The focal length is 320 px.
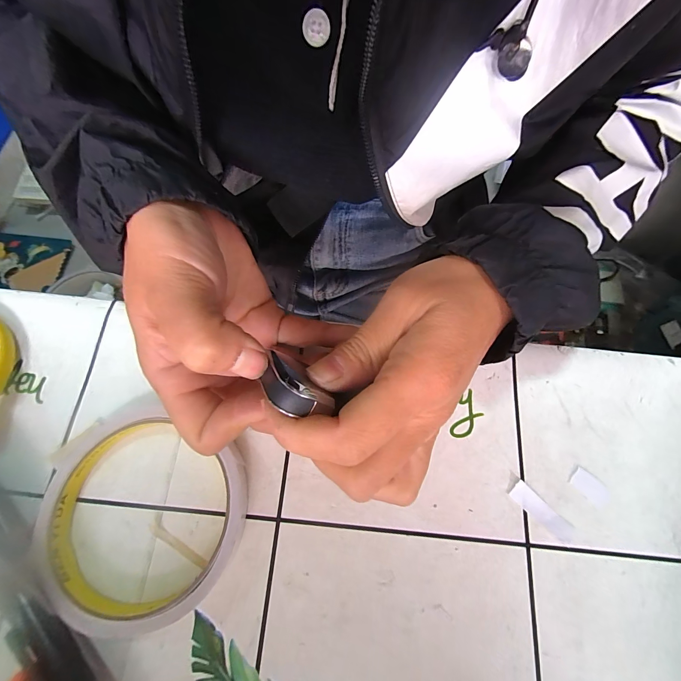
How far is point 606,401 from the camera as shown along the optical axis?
0.571 ft

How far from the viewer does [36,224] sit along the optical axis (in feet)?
3.719

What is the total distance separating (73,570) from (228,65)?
24.5 cm

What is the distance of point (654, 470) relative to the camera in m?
0.163

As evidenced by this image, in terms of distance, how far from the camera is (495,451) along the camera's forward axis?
166 millimetres

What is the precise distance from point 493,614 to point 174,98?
0.926 ft

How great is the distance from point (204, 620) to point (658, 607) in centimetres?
20.6

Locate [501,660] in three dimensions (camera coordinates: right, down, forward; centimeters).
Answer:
(7.0, 13.9, 13.8)

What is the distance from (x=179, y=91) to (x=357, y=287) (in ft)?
0.706

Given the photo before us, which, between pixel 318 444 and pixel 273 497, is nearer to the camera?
pixel 318 444

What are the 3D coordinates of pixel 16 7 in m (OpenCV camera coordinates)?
(-0.169, -0.173, 0.164)

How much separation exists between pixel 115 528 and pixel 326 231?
0.249 metres

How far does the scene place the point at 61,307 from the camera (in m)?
0.184

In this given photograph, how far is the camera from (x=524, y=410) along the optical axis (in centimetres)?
17.2

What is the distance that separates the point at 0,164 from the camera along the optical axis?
40.69 inches

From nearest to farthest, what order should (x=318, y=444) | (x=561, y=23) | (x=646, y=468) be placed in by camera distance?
(x=318, y=444)
(x=561, y=23)
(x=646, y=468)

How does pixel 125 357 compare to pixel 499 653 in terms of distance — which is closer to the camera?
pixel 499 653

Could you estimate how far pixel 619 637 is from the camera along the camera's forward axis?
140 mm

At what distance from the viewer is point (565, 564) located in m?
0.150

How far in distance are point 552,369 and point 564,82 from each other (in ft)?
0.465

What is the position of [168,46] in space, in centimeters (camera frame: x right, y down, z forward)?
(-7.1, -12.2, 13.1)

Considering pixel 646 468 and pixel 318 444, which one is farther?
pixel 646 468

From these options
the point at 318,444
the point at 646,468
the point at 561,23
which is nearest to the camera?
the point at 318,444
